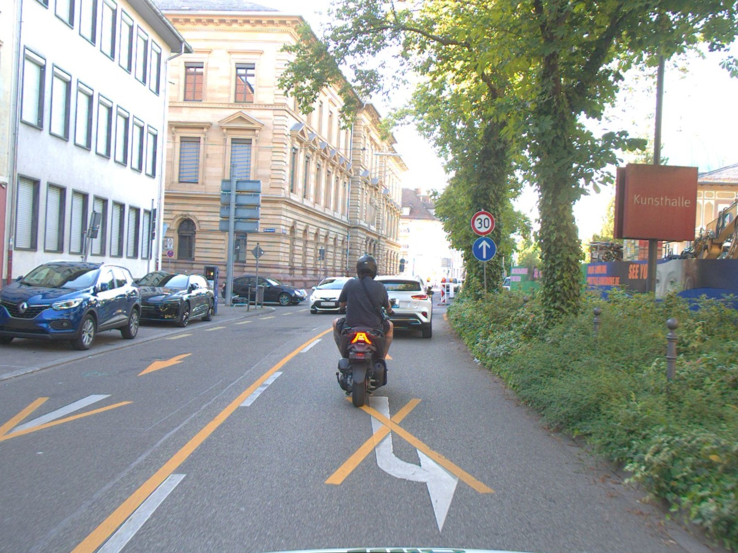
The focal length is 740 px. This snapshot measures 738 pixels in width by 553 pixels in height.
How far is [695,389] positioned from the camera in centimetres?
647

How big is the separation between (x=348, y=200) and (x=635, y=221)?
5307cm

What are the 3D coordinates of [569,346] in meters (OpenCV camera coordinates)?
(2.38, 0.79, 8.82)

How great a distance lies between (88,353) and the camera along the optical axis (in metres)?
14.0

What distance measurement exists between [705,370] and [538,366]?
1.97m

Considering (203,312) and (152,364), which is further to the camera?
(203,312)

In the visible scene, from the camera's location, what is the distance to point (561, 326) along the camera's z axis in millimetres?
9383

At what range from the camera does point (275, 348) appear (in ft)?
50.3

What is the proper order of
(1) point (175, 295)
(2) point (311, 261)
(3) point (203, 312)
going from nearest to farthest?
(1) point (175, 295) < (3) point (203, 312) < (2) point (311, 261)

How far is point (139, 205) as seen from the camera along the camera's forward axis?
31.0 metres

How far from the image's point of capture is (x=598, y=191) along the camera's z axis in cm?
1175

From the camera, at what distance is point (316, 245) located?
5625 cm

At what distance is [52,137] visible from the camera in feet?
74.7

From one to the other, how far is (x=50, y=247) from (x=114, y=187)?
540 cm

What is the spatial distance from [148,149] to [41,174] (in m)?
10.1

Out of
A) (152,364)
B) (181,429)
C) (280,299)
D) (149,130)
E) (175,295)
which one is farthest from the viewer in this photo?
(280,299)

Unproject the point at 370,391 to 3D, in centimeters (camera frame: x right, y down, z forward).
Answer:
(1, 126, 855)

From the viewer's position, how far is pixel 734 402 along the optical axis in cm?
663

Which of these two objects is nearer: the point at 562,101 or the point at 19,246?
the point at 562,101

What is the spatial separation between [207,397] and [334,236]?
52359 millimetres

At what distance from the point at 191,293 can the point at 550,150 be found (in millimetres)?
13250

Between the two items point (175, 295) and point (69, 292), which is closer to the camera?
point (69, 292)

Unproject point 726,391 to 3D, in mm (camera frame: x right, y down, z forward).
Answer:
(3389, 1038, 7072)
